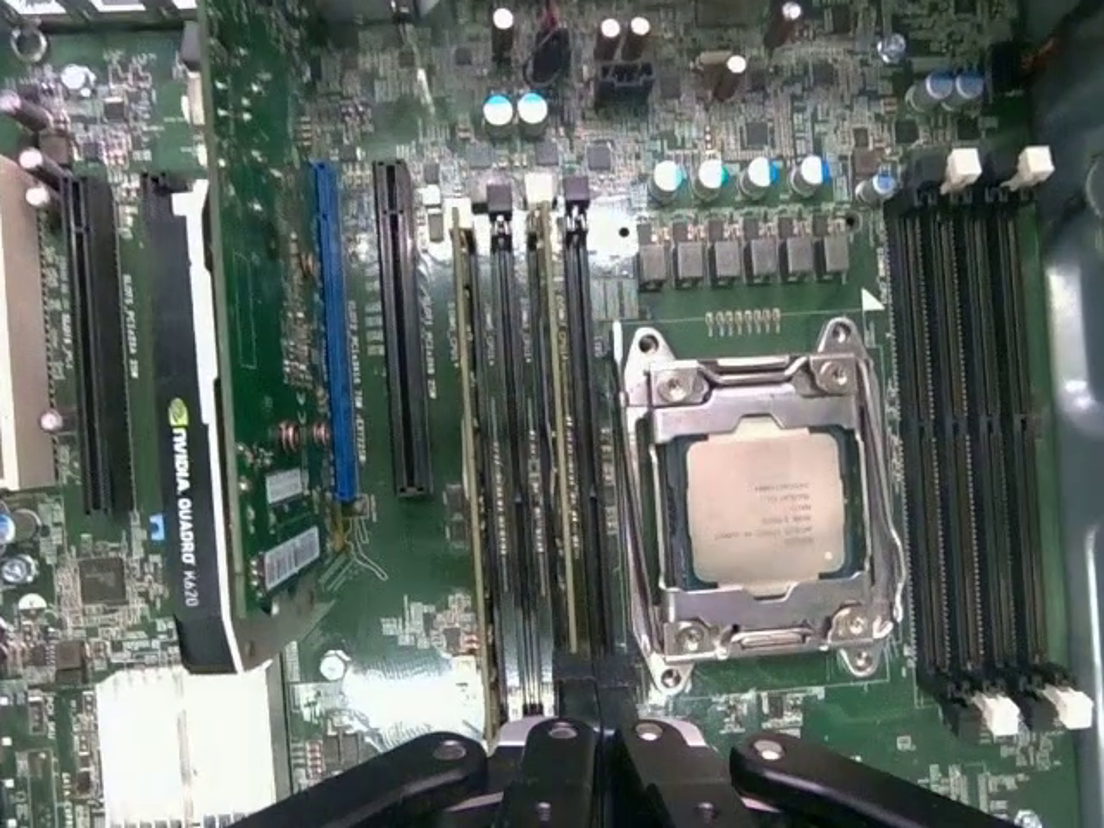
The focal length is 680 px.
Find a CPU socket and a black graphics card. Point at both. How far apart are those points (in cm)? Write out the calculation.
CPU socket: pixel (761, 502), depth ~ 18.8 cm
Black graphics card: pixel (180, 432), depth ~ 11.9 cm
Difference across the image ~ 12.5 cm
Depth difference = 18.8 - 11.9 = 6.9 cm
Total distance = sqrt(difference across the image**2 + depth difference**2) = sqrt(12.5**2 + 6.9**2) = 14.3 cm
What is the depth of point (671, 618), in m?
0.188
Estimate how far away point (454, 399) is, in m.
0.190
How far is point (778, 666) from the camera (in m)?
0.194
